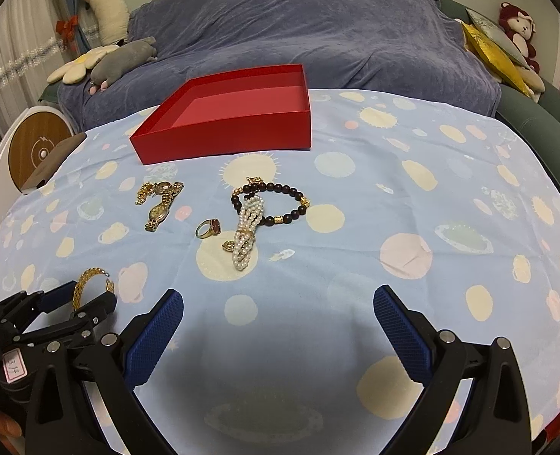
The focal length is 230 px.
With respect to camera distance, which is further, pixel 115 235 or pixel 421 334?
pixel 115 235

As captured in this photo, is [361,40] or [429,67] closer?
[429,67]

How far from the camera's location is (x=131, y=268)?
0.607ft

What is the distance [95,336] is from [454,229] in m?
0.349

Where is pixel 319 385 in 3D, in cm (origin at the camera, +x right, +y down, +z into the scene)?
(2.5, 10.1, 12.3)

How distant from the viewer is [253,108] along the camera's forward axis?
1.160 ft

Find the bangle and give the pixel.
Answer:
(80, 286)

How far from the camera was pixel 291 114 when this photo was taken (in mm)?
231

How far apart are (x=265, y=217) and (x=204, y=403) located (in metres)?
0.162

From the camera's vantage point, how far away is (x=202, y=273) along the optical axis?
0.590ft

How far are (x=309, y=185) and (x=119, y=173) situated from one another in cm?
27.9

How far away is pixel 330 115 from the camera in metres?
0.323

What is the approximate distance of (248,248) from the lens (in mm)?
185

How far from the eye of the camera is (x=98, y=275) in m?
0.180

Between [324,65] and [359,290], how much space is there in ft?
2.678

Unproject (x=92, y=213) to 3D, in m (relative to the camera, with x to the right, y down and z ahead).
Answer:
(-0.251, -0.017, 0.239)

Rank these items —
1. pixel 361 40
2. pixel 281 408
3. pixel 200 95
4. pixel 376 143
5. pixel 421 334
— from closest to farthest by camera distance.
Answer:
pixel 421 334 → pixel 281 408 → pixel 376 143 → pixel 200 95 → pixel 361 40

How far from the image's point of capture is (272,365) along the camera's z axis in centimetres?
13.4
